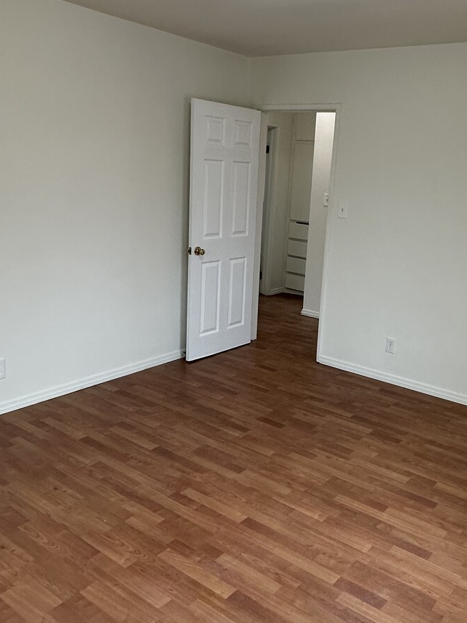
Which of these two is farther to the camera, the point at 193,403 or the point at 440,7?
the point at 193,403

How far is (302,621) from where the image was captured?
199cm

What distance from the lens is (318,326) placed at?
4.89 m

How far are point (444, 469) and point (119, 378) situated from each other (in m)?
2.33

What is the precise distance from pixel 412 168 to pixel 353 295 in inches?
41.3

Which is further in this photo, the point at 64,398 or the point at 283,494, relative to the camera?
the point at 64,398

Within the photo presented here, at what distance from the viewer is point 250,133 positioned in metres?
4.47

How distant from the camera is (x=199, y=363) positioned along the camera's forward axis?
4.51 meters

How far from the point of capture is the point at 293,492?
277 cm

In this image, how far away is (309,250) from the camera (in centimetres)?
589

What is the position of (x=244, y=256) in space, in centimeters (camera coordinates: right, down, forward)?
(13, -47, 471)

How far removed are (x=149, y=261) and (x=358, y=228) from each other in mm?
1572

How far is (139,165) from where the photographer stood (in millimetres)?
3933

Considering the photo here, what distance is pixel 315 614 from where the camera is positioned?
2014 mm

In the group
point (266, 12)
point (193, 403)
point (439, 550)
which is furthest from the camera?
point (193, 403)

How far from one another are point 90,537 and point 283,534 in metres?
0.82

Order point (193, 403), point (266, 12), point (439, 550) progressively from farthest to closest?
point (193, 403)
point (266, 12)
point (439, 550)

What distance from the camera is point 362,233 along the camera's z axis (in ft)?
13.4

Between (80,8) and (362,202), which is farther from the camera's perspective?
(362,202)

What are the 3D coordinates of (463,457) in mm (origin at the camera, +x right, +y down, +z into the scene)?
(1351, 846, 3086)

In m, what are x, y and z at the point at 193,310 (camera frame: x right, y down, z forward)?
(-0.28, -0.01, 4.42)

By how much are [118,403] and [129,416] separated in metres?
0.21

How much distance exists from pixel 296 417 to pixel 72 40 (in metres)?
2.65
